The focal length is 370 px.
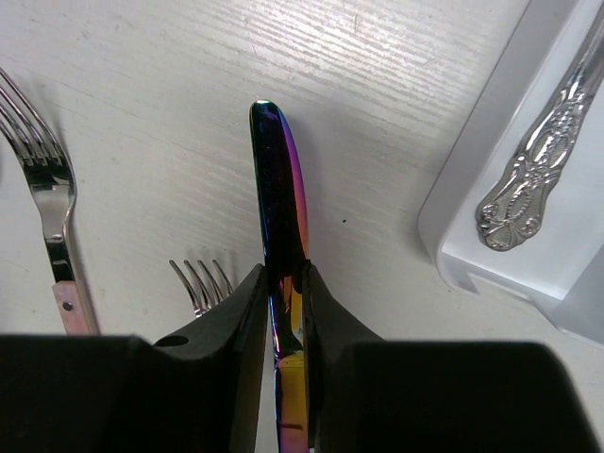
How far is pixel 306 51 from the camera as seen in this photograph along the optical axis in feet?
0.477

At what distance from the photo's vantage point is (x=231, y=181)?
16.6 centimetres

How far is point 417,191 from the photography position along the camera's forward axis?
161 millimetres

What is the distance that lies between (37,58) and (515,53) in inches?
7.48

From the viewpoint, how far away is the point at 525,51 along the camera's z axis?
123 mm

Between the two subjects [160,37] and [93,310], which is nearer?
[160,37]

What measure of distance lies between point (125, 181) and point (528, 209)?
7.02 inches

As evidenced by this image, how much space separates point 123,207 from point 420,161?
138 millimetres

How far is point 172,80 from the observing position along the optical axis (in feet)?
0.503

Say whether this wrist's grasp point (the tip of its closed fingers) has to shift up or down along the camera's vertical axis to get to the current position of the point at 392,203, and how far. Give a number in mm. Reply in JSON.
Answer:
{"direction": "up", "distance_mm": 29}

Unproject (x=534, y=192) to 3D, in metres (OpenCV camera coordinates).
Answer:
(0.096, -0.016, 0.151)

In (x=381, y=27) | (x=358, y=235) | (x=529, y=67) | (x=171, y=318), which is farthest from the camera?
(x=171, y=318)

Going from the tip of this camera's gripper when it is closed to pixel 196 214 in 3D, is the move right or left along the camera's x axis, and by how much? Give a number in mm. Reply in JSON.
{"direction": "left", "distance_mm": 43}

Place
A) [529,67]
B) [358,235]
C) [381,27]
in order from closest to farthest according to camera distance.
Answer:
[529,67] → [381,27] → [358,235]

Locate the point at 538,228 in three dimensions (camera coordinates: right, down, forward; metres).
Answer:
(0.101, -0.001, 0.156)

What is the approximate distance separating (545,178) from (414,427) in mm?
155

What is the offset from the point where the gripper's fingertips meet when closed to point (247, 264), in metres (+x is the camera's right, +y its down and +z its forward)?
(-0.020, -0.001, 0.030)

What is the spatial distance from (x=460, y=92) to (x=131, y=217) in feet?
0.510

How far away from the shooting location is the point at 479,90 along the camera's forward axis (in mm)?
145

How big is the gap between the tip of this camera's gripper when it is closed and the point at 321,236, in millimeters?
30

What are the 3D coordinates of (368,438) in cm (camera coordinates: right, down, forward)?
(0.5, 1.6, 2.9)

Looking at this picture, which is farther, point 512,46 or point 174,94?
point 174,94

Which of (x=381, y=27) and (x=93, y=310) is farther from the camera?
(x=93, y=310)

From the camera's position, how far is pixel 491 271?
0.167m

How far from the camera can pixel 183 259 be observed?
181 millimetres

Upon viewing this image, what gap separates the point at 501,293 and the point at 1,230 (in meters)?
0.248

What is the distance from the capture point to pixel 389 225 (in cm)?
16.7
